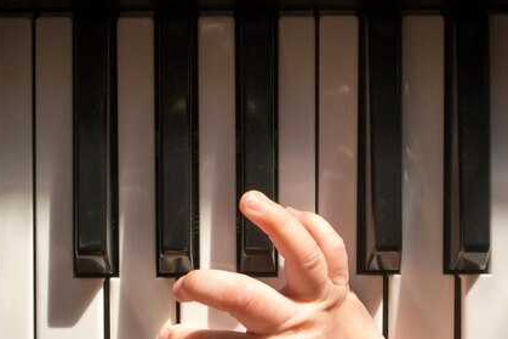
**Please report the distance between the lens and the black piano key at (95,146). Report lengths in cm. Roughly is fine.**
30

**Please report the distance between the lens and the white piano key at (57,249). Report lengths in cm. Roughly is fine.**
31

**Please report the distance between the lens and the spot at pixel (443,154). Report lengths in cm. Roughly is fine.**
31

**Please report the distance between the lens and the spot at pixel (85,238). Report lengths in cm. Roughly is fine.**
30

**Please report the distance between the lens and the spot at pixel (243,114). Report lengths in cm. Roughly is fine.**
30

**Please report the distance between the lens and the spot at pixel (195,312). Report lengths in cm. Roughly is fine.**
31

